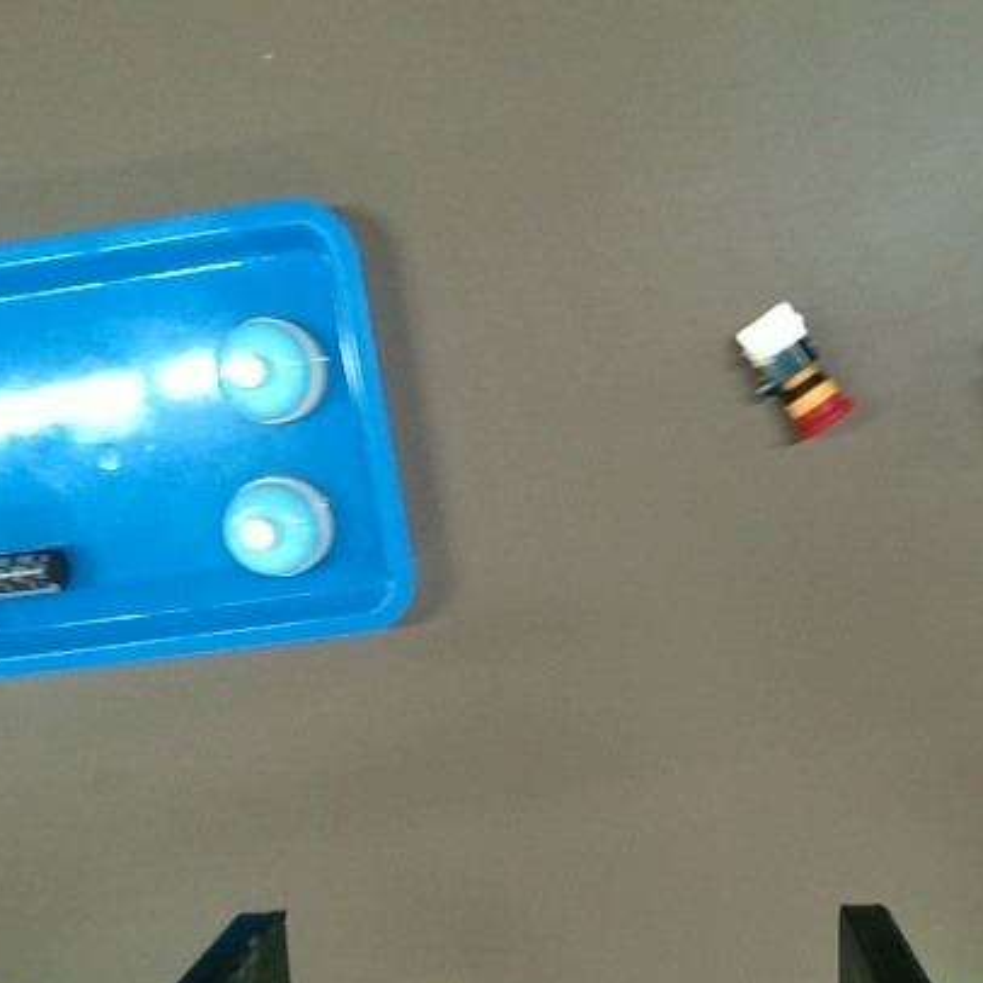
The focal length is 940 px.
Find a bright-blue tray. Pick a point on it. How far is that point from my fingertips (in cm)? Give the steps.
Where the fingertips would meet: at (563, 925), depth: about 16.4 cm
Bright-blue tray: at (42, 405), depth: about 60.3 cm
Ahead = object depth - fingertip depth = 60.3 - 16.4 = 43.9 cm
Right of the fingertips: about -36.7 cm
Down from the fingertips: about -17.6 cm
Distance = sqrt(ahead^2 + right^2 + down^2) = sqrt(43.9^2 + (-36.7)^2 + (-17.6)^2) = 59.9 cm
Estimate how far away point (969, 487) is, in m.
0.59
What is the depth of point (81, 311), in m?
0.59
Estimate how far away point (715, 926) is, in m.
0.66
